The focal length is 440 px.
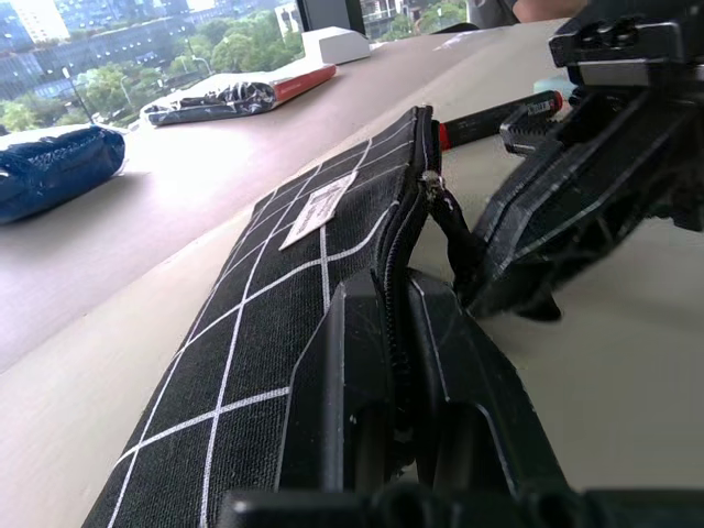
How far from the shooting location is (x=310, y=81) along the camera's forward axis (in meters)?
0.515

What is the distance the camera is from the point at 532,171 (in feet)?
0.405

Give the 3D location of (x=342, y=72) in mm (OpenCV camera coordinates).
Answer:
(-10, -266, 591)

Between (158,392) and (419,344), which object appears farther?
(158,392)

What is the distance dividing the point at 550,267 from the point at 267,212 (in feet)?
0.435

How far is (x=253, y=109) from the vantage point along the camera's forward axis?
475 millimetres

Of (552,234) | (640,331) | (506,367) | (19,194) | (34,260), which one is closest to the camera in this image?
(506,367)

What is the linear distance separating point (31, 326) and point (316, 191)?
0.515 ft

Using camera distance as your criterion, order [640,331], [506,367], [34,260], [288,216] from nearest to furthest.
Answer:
[506,367], [640,331], [288,216], [34,260]

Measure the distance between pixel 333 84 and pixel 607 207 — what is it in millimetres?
483

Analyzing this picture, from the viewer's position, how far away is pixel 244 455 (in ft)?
0.319

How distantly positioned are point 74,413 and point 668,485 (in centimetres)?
18.3

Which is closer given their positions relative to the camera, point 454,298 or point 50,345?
point 454,298

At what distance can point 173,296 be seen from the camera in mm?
210

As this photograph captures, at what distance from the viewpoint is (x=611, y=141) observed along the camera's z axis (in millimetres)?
112

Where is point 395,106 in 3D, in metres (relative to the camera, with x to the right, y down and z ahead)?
(0.042, -0.148, 0.398)

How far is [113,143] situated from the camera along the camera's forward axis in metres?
0.396

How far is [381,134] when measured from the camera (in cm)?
19.3

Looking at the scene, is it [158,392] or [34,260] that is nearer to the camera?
[158,392]

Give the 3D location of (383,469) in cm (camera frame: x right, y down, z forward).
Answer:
(0.5, 3.0, 6.4)

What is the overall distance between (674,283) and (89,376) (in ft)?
0.723

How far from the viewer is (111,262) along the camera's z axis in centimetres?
25.5

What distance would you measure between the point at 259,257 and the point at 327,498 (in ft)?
0.396
